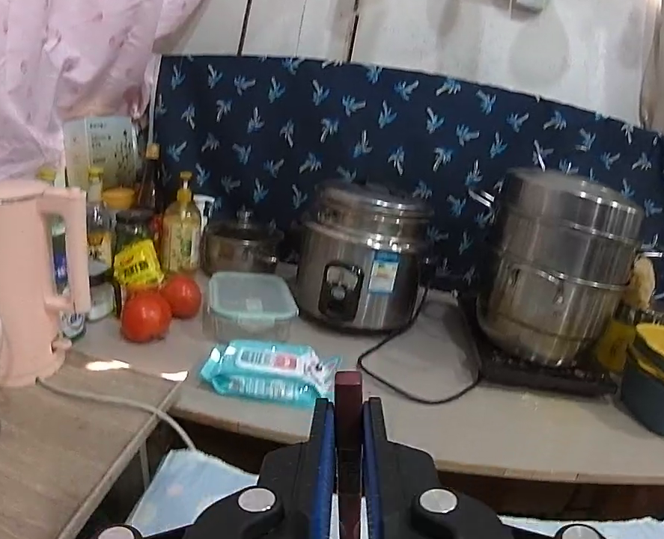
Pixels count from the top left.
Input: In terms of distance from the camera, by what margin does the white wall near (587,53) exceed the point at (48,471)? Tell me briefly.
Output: Just about 62.6cm.
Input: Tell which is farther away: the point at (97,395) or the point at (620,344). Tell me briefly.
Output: The point at (620,344) is further away.
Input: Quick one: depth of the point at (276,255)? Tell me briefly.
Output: Depth: 106.5cm.
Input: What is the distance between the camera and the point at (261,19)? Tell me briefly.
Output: Maybe 107.5cm.
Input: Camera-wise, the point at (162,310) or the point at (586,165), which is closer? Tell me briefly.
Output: The point at (162,310) is the nearer one.
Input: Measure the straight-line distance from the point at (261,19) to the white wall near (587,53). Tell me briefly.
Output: About 86.9cm, straight-line.
